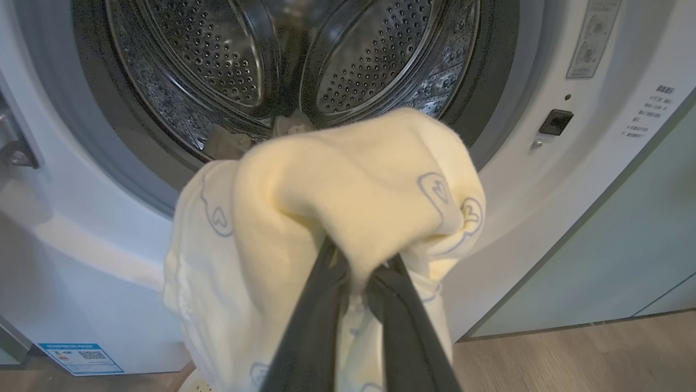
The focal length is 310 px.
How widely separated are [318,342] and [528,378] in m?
0.706

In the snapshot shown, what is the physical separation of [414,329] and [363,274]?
20 mm

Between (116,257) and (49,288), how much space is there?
7.5cm

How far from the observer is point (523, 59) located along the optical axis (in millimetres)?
206

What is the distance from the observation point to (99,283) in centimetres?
29.3

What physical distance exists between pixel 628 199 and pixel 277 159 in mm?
388

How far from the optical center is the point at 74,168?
0.227 m

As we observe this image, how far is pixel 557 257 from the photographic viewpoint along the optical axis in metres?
0.382

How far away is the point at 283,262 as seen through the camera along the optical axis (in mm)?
93

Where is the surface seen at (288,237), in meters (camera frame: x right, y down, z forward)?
(-0.017, 0.012, 0.093)

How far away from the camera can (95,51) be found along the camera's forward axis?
19.3cm

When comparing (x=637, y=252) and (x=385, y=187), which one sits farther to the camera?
(x=637, y=252)

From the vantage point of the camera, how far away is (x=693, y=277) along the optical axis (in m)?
0.550

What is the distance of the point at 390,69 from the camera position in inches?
21.99

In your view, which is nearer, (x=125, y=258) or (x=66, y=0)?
(x=66, y=0)

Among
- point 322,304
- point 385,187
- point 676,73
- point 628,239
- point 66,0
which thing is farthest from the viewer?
point 628,239

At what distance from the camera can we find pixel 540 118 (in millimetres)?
247

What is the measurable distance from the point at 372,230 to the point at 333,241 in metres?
0.011

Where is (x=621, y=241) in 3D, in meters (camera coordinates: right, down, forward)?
(0.350, 0.058, 0.378)

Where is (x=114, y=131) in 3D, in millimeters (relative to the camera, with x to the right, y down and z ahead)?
(-158, -44, 212)

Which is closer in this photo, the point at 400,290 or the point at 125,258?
the point at 400,290

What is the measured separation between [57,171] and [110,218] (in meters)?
0.054

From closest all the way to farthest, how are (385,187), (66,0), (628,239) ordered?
(385,187) → (66,0) → (628,239)
